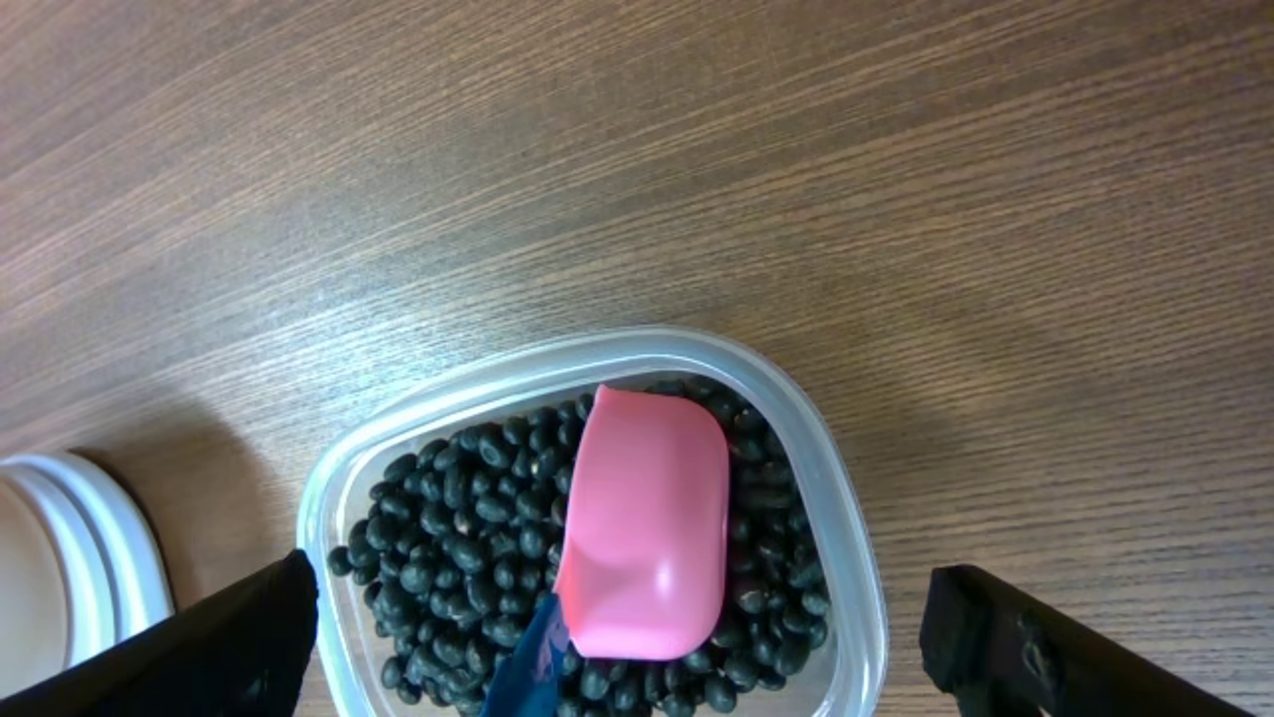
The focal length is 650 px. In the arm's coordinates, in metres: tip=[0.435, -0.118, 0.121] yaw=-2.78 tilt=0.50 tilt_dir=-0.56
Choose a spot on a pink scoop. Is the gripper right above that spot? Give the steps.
Pink scoop: at (641, 520)
Spot straight below the gripper: (726, 480)
Gap right in the picture ≈ -0.018 m
Gap up in the picture ≈ -0.007 m
Picture right, in the arm's axes = (cos(yaw), sin(yaw)) = (cos(-2.78), sin(-2.78)) = (-0.935, -0.354)
Picture up, in the arm's axes = (-sin(yaw), cos(yaw)) = (0.354, -0.935)
Move = gap right × picture right + gap up × picture up = -0.018 × (-0.935, -0.354) + (-0.007) × (0.354, -0.935) = (0.014, 0.013) m
New position = tip + move = (0.435, -0.118) + (0.014, 0.013) = (0.449, -0.105) m
Distance to move = √(0.014² + 0.013²) = 0.019 m
Lined up (within 0.02 m)? 0.019 < 0.02, so yes
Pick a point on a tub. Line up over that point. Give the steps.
Tub: at (852, 548)
Spot straight below the gripper: (726, 480)
Gap right in the picture ≈ 0.032 m
Gap up in the picture ≈ -0.010 m
Picture right, in the arm's axes = (cos(yaw), sin(yaw)) = (cos(-2.78), sin(-2.78)) = (-0.935, -0.354)
Picture up, in the arm's axes = (-sin(yaw), cos(yaw)) = (0.354, -0.935)
Move = gap right × picture right + gap up × picture up = 0.032 × (-0.935, -0.354) + (-0.010) × (0.354, -0.935) = (-0.033, -0.002) m
New position = tip + move = (0.435, -0.118) + (-0.033, -0.002) = (0.402, -0.120) m
Distance to move = √((-0.033)² + (-0.002)²) = 0.033 m
Lined up before moving (within 0.02 m)? 0.033 ≥ 0.02, so no
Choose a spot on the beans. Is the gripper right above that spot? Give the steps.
Beans: at (428, 534)
Spot straight below the gripper: (726, 480)
Gap right in the picture ≈ -0.091 m
Gap up in the picture ≈ -0.024 m
Picture right, in the arm's axes = (cos(yaw), sin(yaw)) = (cos(-2.78), sin(-2.78)) = (-0.935, -0.354)
Picture up, in the arm's axes = (-sin(yaw), cos(yaw)) = (0.354, -0.935)
Move = gap right × picture right + gap up × picture up = -0.091 × (-0.935, -0.354) + (-0.024) × (0.354, -0.935) = (0.077, 0.055) m
New position = tip + move = (0.435, -0.118) + (0.077, 0.055) = (0.512, -0.063) m
Distance to move = √(0.077² + 0.055²) = 0.095 m
Lined up (within 0.02 m)? 0.095 ≥ 0.02, so no
